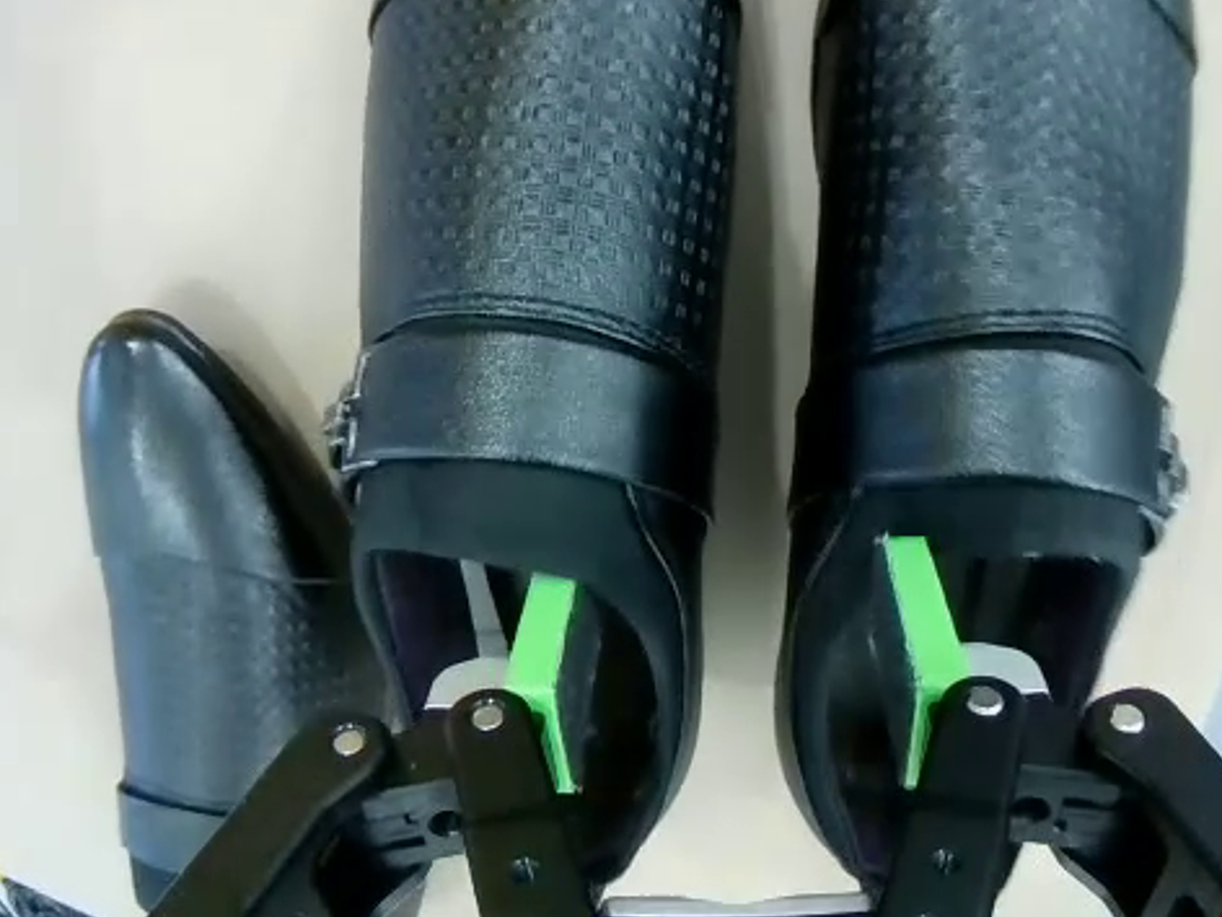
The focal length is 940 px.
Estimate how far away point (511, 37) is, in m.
0.167
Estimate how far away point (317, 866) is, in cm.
8.0
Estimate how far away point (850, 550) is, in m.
0.151
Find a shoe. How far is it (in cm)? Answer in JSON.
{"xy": [1008, 29], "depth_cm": 16.3}
